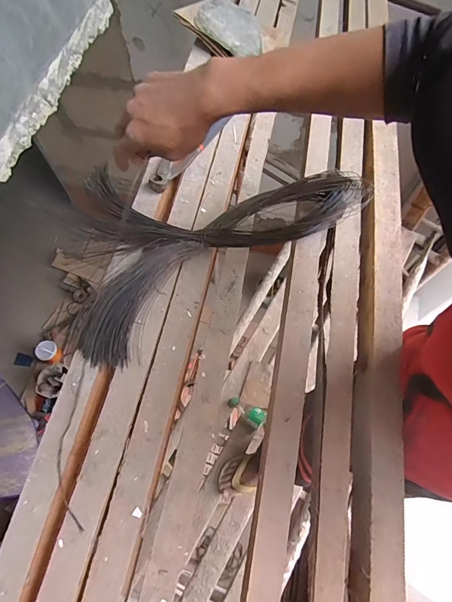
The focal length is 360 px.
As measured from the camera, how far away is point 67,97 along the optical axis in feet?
7.903

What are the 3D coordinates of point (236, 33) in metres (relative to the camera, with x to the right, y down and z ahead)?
(0.019, -0.490, 0.669)

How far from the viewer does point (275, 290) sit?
1.456m

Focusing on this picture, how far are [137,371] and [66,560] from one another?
20.7 cm

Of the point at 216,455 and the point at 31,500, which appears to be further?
the point at 216,455

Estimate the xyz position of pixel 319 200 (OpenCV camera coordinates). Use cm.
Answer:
(13.0, -13.9, 50.7)

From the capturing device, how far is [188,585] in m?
1.085

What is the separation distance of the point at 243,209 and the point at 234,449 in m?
0.932

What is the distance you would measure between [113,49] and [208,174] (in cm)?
198.4

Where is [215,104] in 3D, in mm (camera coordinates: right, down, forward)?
(-10, -178, 330)

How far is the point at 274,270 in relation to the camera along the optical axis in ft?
4.669

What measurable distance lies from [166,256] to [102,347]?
14.4 cm

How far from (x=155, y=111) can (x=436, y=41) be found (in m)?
0.235

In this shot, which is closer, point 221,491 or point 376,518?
point 376,518

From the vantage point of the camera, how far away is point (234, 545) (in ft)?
3.708

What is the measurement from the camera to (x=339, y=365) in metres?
0.439

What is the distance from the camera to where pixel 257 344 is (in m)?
1.345

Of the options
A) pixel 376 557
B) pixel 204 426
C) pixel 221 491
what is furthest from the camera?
pixel 221 491

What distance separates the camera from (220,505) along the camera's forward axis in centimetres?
116.4

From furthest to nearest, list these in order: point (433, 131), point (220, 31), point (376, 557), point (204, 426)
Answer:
point (220, 31), point (204, 426), point (376, 557), point (433, 131)

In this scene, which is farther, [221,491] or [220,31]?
[221,491]

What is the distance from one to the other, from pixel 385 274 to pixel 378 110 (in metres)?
0.224

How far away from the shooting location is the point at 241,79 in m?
0.324
